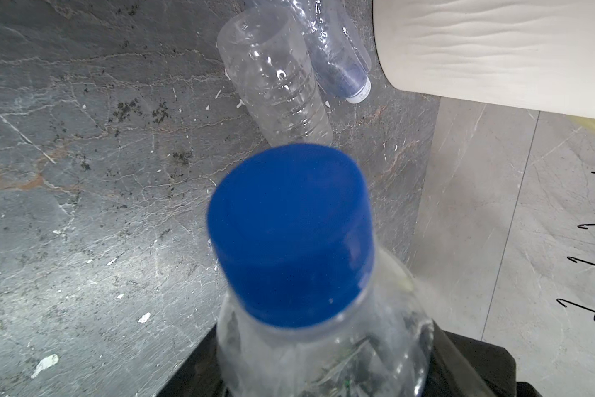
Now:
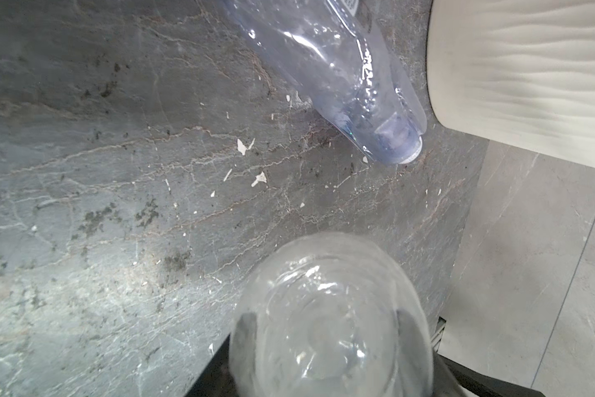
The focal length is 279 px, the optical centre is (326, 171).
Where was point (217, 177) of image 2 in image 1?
[210, 94]
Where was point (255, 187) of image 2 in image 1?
[239, 109]
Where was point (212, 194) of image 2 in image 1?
[207, 108]
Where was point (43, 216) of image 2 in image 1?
[90, 98]
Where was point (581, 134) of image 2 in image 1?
[487, 72]
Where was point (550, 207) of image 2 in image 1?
[491, 163]
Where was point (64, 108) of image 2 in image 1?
[104, 19]
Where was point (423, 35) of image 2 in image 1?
[368, 4]
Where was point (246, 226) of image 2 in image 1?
[233, 141]
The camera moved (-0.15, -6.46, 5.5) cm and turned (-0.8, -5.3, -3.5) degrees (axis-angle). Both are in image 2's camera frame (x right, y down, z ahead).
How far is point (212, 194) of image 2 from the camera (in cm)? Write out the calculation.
Match in image 1: (207, 108)
Lens distortion: small
Corrected for the turn = (207, 108) rotated by (0.8, 5.3, 3.5) degrees = (240, 100)
Disparity in y = 100 - 194 = -94 px
Pixels from centre = 100 - 171 = -71 px
Depth = (focal length * move down - pixels from centre * move ahead) / disparity = (279 * (-6.46) - (-71) * 5.5) / (-94) = (-1802.34 - (-390.5)) / (-94) = -1411.84 / (-94) = 15.0 cm
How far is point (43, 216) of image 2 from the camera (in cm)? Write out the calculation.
Match in image 1: (90, 98)
Lens distortion: small
Corrected for the turn = (90, 98) rotated by (0.8, 5.3, 3.5) degrees = (135, 86)
Disparity in y = 86 - 216 = -130 px
Pixels from centre = 86 - 171 = -85 px
Depth = (focal length * move down - pixels from centre * move ahead) / disparity = (279 * (-6.46) - (-85) * 5.5) / (-130) = (-1802.34 - (-467.5)) / (-130) = -1334.84 / (-130) = 10.3 cm
